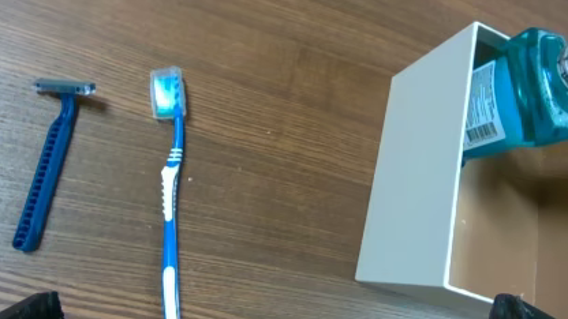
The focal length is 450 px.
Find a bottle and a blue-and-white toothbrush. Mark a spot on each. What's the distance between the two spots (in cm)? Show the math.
Bottle: at (529, 85), depth ≈ 27.7 cm
Blue-and-white toothbrush: at (168, 87), depth ≈ 31.3 cm
Difference across the image ≈ 23.5 cm
Depth difference = 31.3 - 27.7 = 3.6 cm
Straight-line distance = √(difference across the image² + depth difference²) = √(23.5² + 3.6²) = 23.8 cm
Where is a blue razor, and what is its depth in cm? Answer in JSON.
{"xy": [67, 89], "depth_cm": 29.1}
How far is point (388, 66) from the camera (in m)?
0.40
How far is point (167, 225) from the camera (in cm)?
29.8
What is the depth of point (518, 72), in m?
0.28
